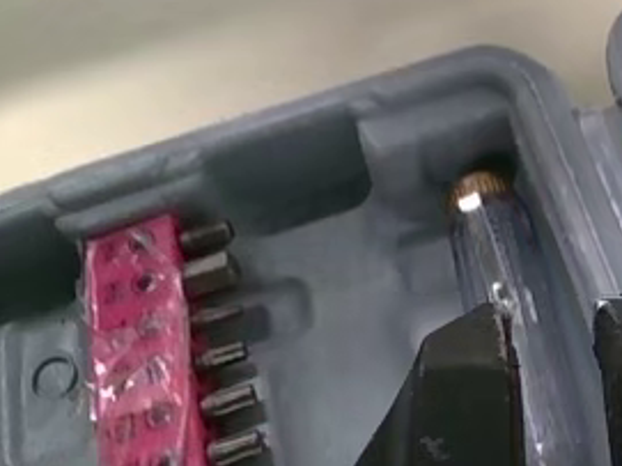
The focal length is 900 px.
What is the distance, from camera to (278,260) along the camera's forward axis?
16.0 centimetres

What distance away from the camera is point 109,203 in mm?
160

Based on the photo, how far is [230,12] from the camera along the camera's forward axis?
0.194 metres

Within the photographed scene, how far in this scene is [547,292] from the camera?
134mm

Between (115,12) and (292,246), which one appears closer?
(292,246)

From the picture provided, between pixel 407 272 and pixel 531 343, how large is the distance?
2.7cm

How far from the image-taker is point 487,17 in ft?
0.570

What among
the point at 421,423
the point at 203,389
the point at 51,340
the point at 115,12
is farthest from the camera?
the point at 115,12

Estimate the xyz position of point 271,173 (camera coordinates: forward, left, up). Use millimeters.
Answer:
(158, 6, 10)

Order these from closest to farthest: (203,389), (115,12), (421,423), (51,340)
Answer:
(421,423) → (203,389) → (51,340) → (115,12)

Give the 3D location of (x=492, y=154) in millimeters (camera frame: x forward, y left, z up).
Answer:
(148, -30, 13)

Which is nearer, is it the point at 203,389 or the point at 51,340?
the point at 203,389

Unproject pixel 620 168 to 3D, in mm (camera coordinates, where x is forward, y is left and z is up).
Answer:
(135, -48, 10)

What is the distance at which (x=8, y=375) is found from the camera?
166 millimetres

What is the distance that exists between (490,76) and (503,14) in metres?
0.031

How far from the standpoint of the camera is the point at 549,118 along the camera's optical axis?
0.464 ft

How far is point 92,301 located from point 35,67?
71 mm

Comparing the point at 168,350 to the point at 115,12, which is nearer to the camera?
the point at 168,350

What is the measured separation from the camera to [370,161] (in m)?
0.152

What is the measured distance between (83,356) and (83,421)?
0.46 inches

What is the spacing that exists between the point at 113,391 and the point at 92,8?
0.320ft

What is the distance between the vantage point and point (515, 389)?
0.074m

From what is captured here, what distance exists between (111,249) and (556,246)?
7.4 cm
